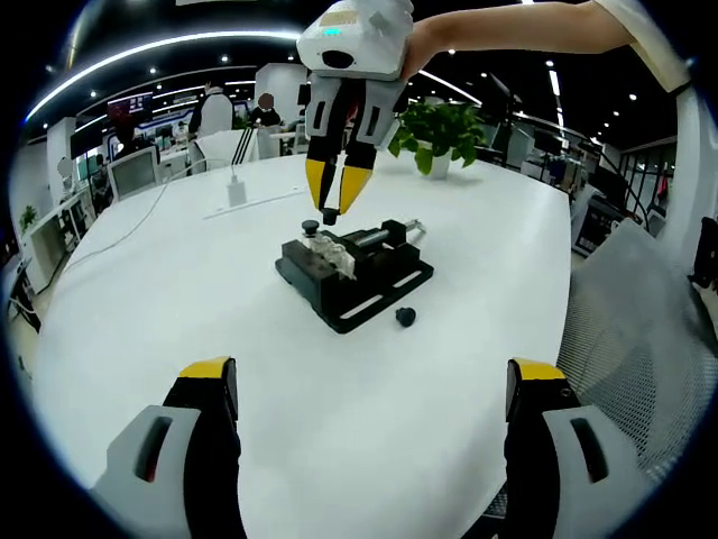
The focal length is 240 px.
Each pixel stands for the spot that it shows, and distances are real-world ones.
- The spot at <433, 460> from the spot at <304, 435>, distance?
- approx 88 millimetres
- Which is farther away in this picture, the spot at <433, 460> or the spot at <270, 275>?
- The spot at <270, 275> is further away.
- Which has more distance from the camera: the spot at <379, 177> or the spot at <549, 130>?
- The spot at <549, 130>, by depth.
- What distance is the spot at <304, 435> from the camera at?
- Somewhere near 123 millimetres.
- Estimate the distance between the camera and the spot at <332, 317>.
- 212 millimetres.
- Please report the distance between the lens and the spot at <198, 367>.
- The spot at <198, 367> sits about 78 millimetres away.
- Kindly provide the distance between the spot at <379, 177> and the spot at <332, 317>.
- My estimate is 592 millimetres.
